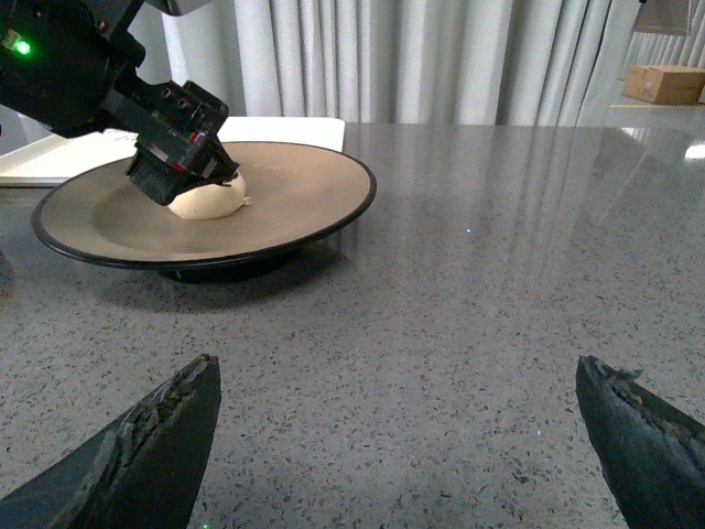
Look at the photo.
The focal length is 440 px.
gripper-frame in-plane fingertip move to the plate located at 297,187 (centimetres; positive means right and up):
[-5.4, -5.3]
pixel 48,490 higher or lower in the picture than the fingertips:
lower
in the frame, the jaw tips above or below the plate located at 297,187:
below
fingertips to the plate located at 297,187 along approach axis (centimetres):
27.1
